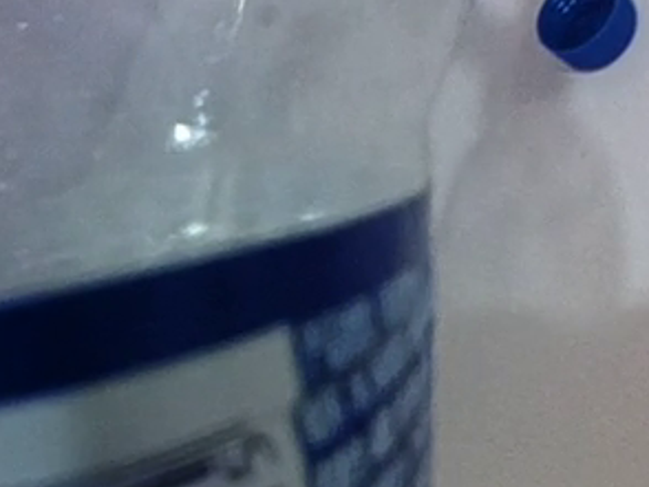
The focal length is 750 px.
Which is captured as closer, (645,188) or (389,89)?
(645,188)

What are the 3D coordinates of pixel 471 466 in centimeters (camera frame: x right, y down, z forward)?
(4.1, 6.1, 19.9)

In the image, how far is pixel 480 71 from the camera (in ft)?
0.84

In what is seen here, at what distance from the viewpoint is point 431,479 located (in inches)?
8.00

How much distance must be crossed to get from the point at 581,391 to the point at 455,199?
8.4 centimetres

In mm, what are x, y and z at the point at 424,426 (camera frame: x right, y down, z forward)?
(30, 53, 213)

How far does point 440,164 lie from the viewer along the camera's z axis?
25.6 cm

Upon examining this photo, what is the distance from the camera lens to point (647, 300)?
175 mm

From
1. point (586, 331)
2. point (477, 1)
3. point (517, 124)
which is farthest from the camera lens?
point (477, 1)

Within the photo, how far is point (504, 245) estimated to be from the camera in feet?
0.72

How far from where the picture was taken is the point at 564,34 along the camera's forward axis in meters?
0.21

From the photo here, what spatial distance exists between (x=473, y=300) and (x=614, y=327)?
0.05m

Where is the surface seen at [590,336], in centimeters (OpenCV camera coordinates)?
(6.8, 2.2, 18.4)

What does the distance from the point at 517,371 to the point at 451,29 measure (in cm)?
13.8

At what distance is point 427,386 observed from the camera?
0.22m

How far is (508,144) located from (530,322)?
6.1cm

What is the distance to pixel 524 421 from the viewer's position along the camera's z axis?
0.625 ft

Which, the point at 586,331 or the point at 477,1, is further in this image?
the point at 477,1

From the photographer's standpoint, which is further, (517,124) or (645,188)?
(517,124)

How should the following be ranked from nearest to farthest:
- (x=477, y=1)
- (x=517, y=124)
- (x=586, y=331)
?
(x=586, y=331) < (x=517, y=124) < (x=477, y=1)

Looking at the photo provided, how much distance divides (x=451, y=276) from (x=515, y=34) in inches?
3.44

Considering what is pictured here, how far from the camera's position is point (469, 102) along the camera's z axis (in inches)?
10.02
